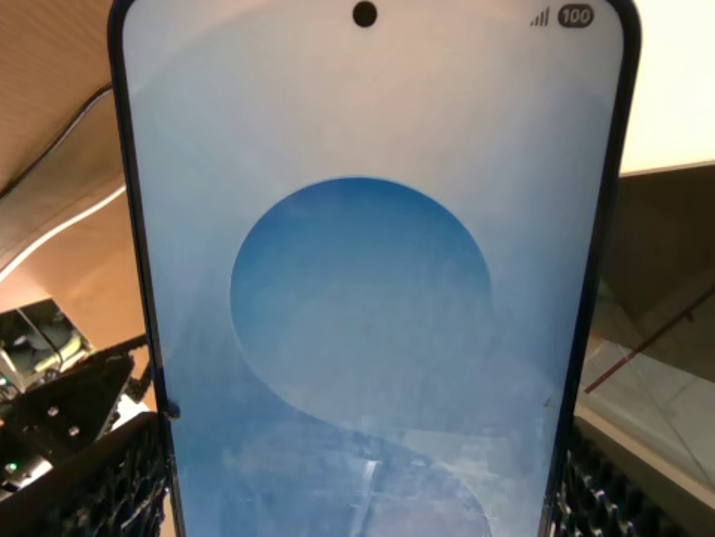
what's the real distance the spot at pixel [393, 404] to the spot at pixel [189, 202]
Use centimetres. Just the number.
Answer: 5.0
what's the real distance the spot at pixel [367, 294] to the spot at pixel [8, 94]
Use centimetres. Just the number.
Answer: 31.5
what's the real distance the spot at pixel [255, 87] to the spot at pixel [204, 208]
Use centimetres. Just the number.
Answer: 2.1
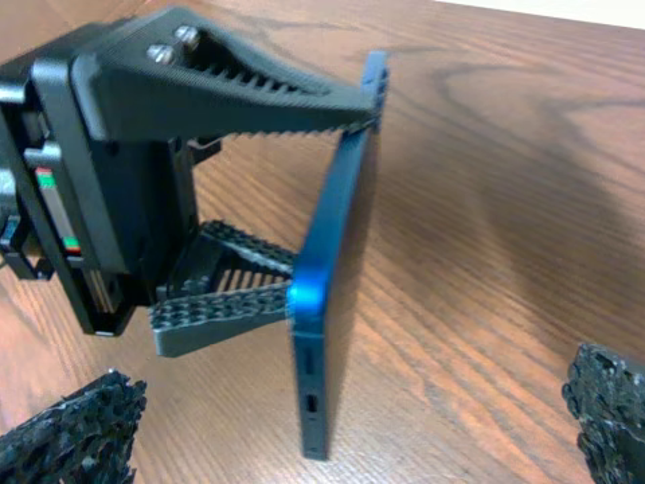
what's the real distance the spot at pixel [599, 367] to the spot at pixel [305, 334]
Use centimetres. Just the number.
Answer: 5.7
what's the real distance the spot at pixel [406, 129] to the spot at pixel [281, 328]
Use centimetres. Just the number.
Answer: 20.6
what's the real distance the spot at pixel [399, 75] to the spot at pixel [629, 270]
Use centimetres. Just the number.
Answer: 26.9
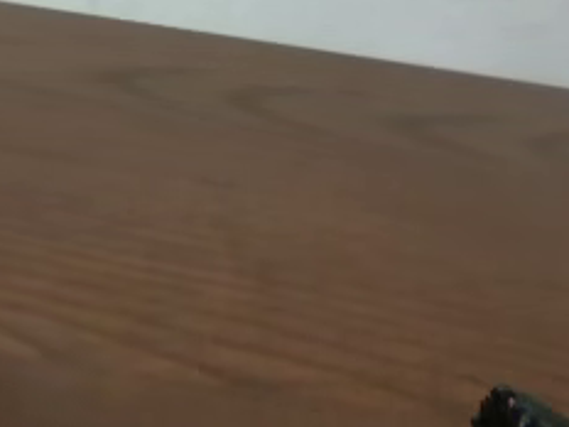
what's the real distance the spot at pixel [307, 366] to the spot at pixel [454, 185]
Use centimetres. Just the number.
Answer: 19.8
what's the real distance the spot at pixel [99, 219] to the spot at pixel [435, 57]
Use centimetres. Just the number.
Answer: 34.6
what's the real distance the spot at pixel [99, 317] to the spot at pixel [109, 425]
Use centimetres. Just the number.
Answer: 5.6
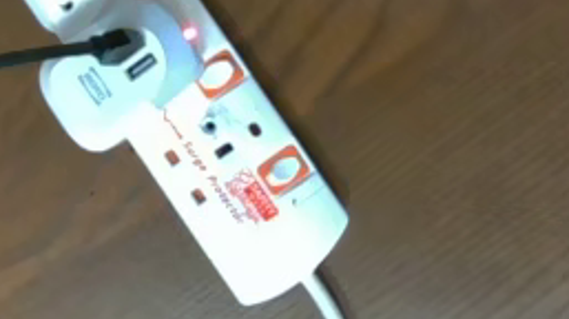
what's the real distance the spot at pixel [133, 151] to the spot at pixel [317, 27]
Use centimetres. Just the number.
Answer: 11.0
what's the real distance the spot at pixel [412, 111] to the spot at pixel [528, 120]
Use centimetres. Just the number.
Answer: 5.2
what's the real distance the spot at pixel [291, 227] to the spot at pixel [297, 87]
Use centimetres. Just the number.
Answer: 7.0
